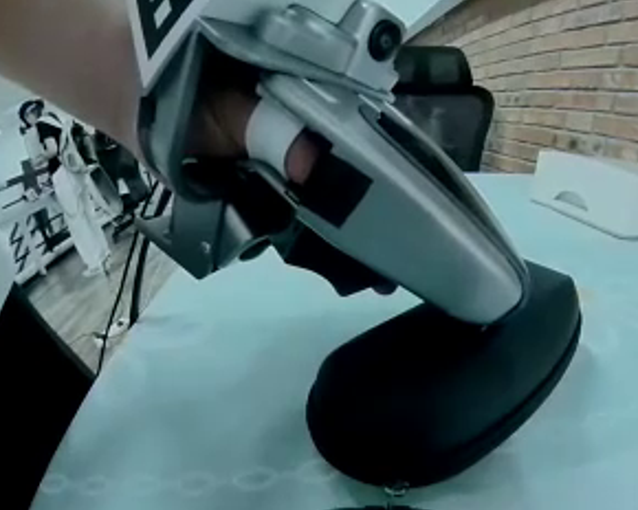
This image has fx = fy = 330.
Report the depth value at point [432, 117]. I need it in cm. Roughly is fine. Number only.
113

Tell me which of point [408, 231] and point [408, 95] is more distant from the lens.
point [408, 95]

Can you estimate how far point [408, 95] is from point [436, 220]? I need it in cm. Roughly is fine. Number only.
120

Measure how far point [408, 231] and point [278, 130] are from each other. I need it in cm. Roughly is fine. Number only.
5

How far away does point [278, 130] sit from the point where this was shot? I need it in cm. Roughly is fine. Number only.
11

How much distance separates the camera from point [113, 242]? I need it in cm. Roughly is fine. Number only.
341

